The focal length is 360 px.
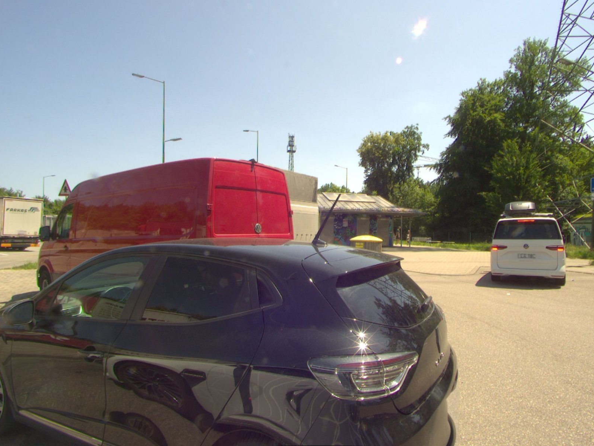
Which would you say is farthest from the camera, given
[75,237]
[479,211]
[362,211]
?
[479,211]

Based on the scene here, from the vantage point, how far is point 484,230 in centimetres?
4818

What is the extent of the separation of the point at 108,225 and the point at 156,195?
152 cm

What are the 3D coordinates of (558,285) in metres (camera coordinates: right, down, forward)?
(7.38, 1.69, 9.84)

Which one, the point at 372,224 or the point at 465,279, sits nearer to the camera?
the point at 465,279

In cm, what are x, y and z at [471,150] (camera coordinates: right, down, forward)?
(2392, -959, 4877)

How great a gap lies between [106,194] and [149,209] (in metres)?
1.58

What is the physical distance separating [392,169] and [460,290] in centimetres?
5850

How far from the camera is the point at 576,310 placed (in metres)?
6.61

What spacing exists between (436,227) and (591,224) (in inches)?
1013

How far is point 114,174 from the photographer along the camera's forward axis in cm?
678

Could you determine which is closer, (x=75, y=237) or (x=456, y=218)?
(x=75, y=237)

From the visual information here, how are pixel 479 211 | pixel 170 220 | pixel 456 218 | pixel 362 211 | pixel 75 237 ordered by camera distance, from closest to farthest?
pixel 170 220, pixel 75 237, pixel 362 211, pixel 479 211, pixel 456 218

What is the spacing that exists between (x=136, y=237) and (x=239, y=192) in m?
1.91

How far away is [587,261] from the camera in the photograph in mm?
17297

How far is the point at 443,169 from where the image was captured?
5240 cm

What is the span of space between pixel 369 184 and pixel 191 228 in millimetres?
60469

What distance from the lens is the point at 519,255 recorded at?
31.7ft

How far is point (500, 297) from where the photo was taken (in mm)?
8103

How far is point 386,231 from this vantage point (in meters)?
30.1

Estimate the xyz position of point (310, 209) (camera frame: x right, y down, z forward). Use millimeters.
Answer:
(357, -335, 9315)

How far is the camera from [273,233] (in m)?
5.82
